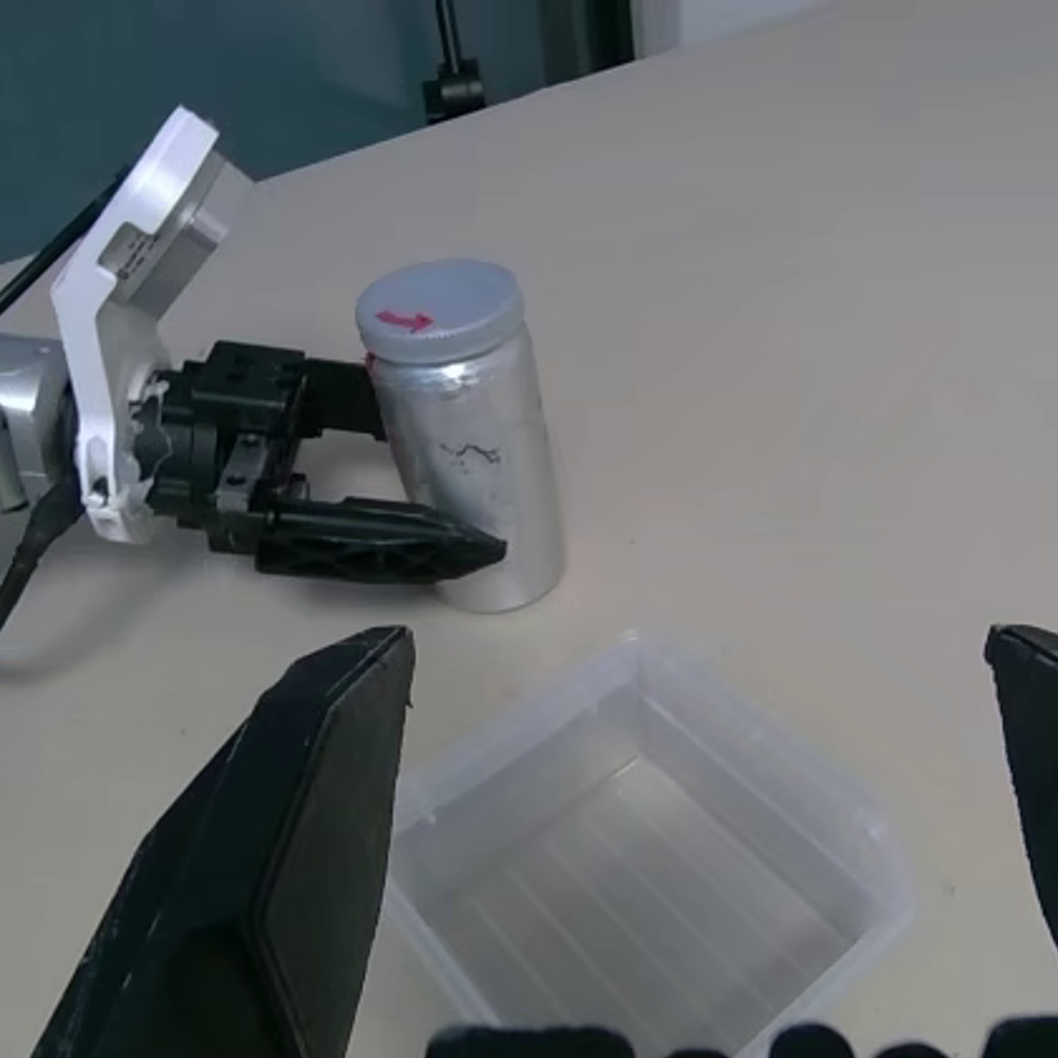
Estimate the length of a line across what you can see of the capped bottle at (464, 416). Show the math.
Actual span ≈ 12.2 cm
Endpoints: (429, 264), (510, 610)
Apparent span = √((510 - 429)² + (610 - 264)²) = 355 px
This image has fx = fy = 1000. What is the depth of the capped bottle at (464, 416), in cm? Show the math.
Distance from the camera = focal length · actual span / apparent span = 1000 · 12.2 / 355 = 34.4 cm
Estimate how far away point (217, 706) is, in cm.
35.6
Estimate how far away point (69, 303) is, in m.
0.282
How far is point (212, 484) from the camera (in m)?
0.307
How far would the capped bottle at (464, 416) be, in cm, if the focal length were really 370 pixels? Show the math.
Distance from the camera = focal length · actual span / apparent span = 370 · 12.2 / 355 = 12.7 cm
